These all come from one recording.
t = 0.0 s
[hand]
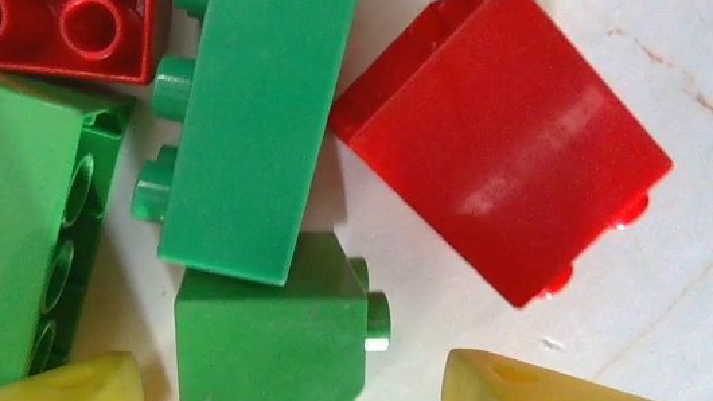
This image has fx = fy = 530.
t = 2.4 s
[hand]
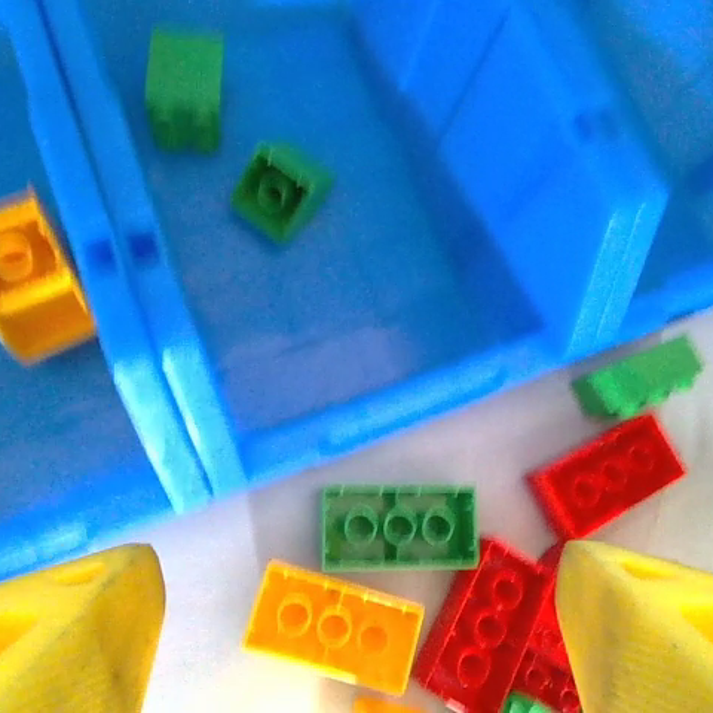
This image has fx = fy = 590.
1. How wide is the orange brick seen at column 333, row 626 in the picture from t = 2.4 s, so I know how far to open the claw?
1.3 in
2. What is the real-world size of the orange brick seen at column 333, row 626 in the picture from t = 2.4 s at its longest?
2.5 in
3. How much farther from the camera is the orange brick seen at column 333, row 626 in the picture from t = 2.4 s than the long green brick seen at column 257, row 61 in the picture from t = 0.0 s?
6.0 in
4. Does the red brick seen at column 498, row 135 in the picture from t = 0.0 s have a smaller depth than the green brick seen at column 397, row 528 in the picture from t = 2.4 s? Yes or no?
Yes
